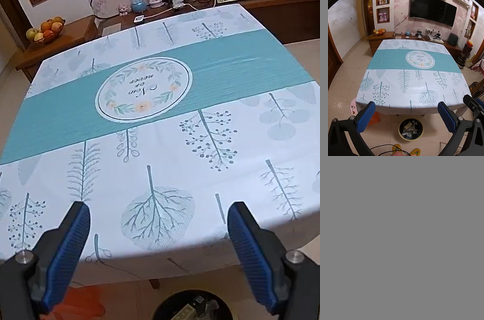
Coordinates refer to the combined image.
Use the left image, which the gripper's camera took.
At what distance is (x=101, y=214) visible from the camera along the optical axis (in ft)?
1.14

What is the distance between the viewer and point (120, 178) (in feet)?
1.23

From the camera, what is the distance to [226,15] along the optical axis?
1.996ft

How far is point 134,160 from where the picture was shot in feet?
1.27

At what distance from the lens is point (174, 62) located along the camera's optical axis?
1.701 ft

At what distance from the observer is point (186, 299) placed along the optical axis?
2.132 ft

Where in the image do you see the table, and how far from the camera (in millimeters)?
(157,143), 395 millimeters

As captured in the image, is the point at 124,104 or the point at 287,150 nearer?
the point at 287,150

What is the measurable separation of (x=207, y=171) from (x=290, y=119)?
155mm

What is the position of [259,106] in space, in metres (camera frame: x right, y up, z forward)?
(0.161, 0.083, 0.384)

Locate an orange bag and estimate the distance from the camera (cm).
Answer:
(78,304), 74.4 cm

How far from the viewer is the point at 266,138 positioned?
0.35m

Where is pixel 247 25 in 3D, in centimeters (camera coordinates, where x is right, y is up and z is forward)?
(22.0, 33.3, 55.0)

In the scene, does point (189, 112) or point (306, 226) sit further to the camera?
point (189, 112)

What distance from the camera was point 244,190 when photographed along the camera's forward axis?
310 mm

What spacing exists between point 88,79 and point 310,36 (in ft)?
5.42

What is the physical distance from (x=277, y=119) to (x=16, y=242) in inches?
17.80

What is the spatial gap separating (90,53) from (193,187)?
52.6cm
